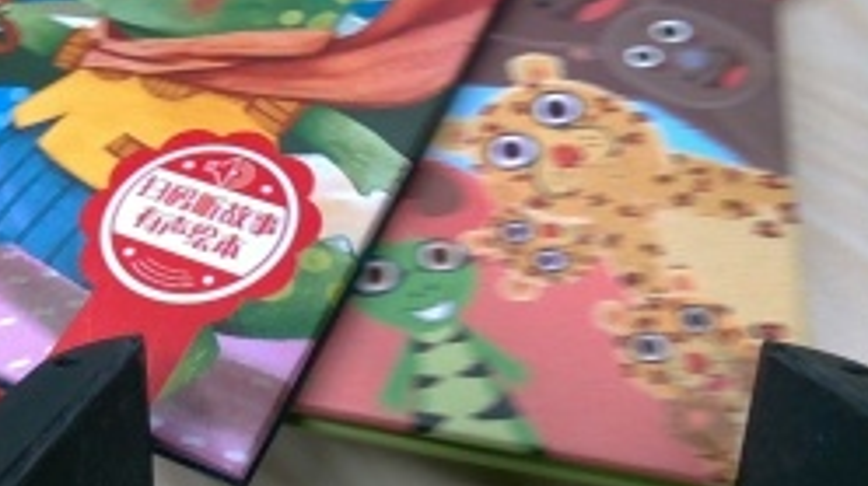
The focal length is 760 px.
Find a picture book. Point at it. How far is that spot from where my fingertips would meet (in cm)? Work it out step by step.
Where the fingertips would meet: at (430, 362), depth ~ 11.2 cm
Picture book: at (575, 295), depth ~ 11.6 cm
Forward = object depth - fingertip depth = 11.6 - 11.2 = 0.4 cm
Right of the fingertips ~ 2.3 cm
Down from the fingertips ~ -1.0 cm
Total distance = sqrt(forward**2 + right**2 + down**2) = sqrt(0.4**2 + 2.3**2 + (-1.0)**2) = 2.5 cm
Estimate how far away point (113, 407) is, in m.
0.078
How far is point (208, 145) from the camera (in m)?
0.118
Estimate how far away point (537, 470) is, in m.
0.106
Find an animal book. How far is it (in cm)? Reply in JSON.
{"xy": [33, 124], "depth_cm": 12.5}
